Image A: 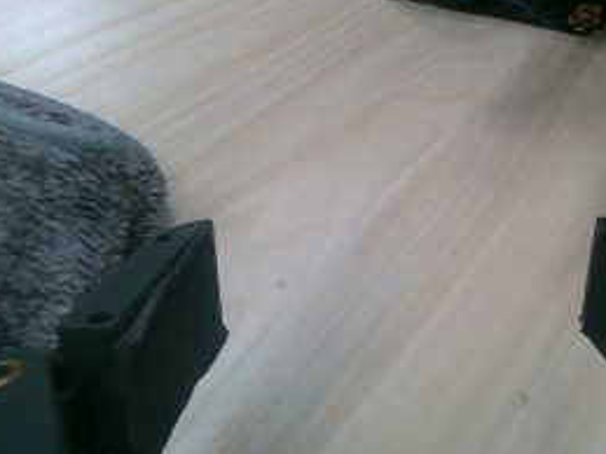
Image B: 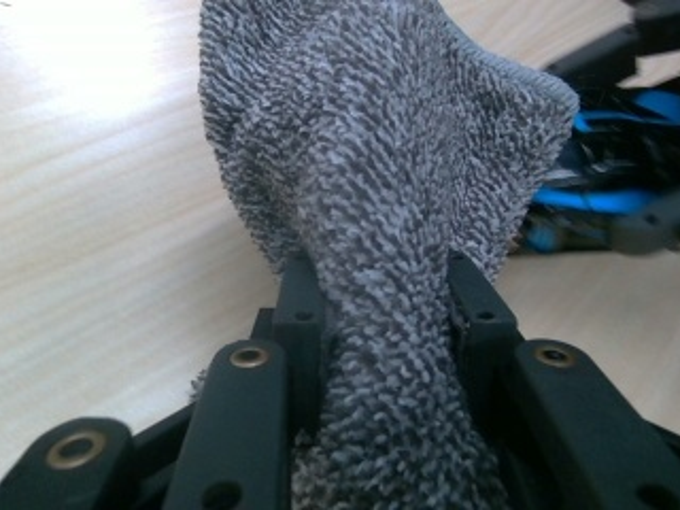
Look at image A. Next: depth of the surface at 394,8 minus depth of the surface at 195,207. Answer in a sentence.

The extra depth of the surface at 394,8 over the surface at 195,207 is 73 millimetres.

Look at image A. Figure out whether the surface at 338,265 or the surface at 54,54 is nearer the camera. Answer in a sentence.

Comparing the surface at 54,54 with the surface at 338,265, the nearer to the camera is the surface at 338,265.

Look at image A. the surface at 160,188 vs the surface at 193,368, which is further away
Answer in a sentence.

Out of the surface at 160,188 and the surface at 193,368, the one further from the camera is the surface at 160,188.

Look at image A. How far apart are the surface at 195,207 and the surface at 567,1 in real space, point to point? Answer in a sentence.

A straight line from the surface at 195,207 to the surface at 567,1 would be 218 millimetres long.

